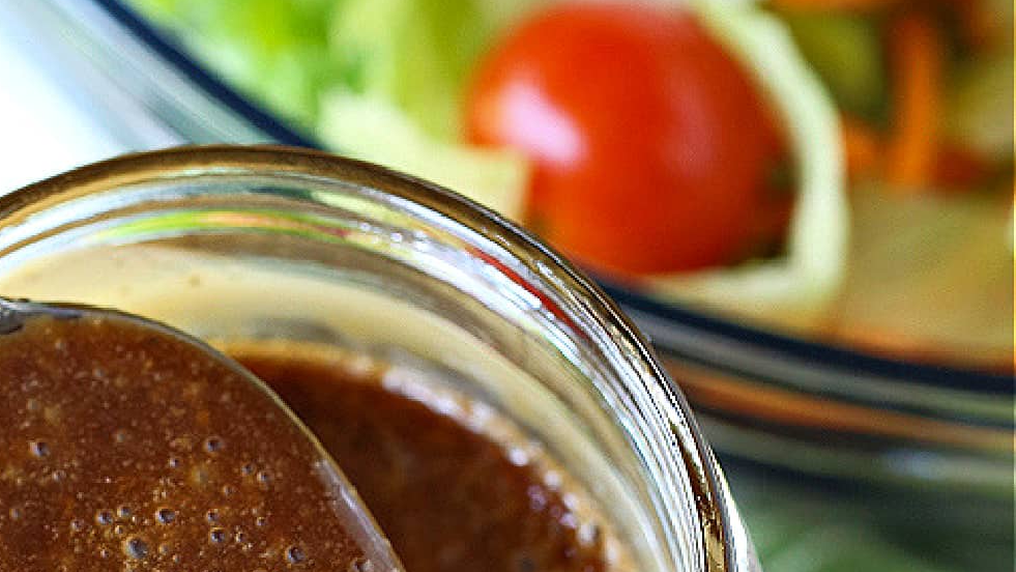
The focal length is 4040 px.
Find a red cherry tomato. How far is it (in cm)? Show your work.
Pixel: (630, 136)
Edge pixels: (499, 43), (760, 231)
Size in pixels = sqrt((760 - 499)^2 + (231 - 43)^2) = 322 px
Physical size: about 2.9 cm
Depth = focal length * physical size / size in pixels = 4040 * 2.9 / 322 = 36.4 cm
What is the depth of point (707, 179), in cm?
36.5
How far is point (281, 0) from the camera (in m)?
0.38
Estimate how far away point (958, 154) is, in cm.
37.7
